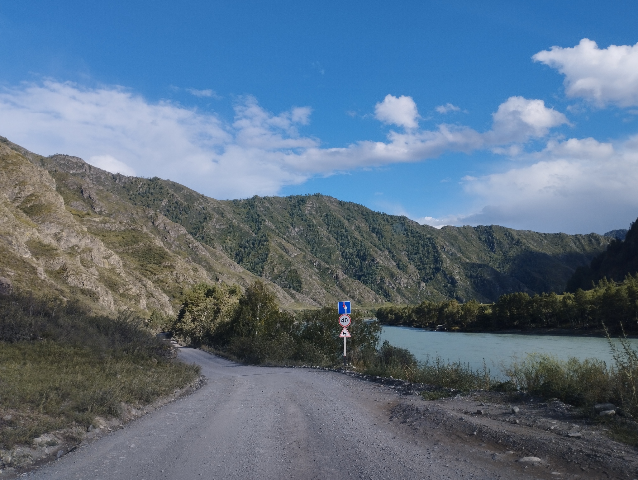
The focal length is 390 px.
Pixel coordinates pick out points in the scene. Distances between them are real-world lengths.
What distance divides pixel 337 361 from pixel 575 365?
12562mm

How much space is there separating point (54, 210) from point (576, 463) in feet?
262

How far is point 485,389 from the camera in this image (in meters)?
9.52

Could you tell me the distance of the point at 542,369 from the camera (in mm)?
9039

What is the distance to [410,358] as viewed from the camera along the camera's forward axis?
803 inches

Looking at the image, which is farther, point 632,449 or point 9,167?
point 9,167

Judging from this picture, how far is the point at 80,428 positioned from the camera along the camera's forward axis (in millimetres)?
6609

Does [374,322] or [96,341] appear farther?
[374,322]

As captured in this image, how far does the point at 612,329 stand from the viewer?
71.4 meters

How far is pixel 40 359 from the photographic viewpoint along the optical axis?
32.3 feet

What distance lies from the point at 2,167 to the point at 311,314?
6951 cm

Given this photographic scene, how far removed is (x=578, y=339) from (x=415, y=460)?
71528 millimetres

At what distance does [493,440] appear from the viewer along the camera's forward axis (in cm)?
552

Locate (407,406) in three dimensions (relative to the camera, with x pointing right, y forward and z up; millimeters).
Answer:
(1820, 8125, -3443)

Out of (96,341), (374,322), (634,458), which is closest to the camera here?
(634,458)

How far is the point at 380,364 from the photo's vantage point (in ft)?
54.2

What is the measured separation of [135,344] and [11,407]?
34.5 feet

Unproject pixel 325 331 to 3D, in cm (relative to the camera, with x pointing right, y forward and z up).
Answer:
(42, 2570, -600)

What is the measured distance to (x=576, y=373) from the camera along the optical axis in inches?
331

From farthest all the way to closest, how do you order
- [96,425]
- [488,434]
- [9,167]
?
1. [9,167]
2. [96,425]
3. [488,434]

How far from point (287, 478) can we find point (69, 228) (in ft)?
247

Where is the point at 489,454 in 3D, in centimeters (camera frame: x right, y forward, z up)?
(222, 510, -278)
